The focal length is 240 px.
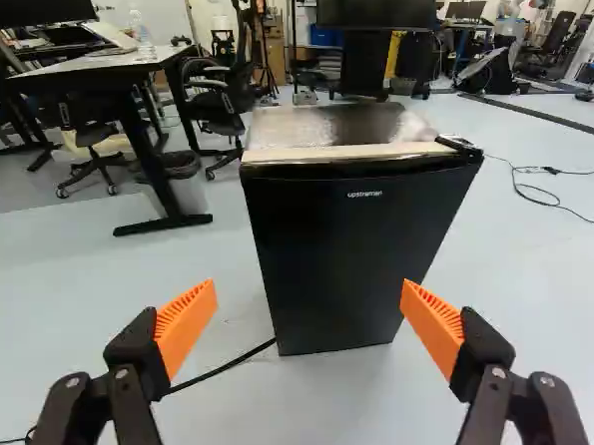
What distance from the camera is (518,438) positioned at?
2.187ft

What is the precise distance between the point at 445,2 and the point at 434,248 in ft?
22.563

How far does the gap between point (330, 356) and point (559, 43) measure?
868.9cm

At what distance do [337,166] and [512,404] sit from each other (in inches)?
15.80

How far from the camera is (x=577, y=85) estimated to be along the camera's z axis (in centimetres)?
486.4

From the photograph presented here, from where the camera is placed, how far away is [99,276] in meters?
1.266

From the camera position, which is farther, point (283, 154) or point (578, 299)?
point (578, 299)

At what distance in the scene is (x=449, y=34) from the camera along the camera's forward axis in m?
4.888

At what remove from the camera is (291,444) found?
2.303 ft

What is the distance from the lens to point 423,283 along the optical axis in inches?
45.02

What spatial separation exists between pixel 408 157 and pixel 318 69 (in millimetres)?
4888

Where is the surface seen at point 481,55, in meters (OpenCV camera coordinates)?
(3.301, -2.995, 4.098)

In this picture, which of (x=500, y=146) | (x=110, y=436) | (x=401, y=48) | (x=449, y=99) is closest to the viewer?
(x=110, y=436)

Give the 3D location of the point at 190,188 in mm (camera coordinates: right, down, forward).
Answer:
(-650, -209, 1507)

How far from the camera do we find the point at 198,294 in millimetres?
158

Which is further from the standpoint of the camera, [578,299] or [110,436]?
[578,299]

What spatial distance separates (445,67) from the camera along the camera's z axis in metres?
5.244

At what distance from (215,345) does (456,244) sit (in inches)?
54.70

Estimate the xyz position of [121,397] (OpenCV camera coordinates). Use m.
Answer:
(-0.069, 0.069, 0.094)

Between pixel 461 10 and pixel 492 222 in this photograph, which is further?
pixel 461 10

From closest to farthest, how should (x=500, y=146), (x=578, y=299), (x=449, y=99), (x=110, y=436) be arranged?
(x=110, y=436) → (x=578, y=299) → (x=500, y=146) → (x=449, y=99)

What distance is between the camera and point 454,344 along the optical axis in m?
0.111

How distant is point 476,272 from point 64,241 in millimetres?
2388
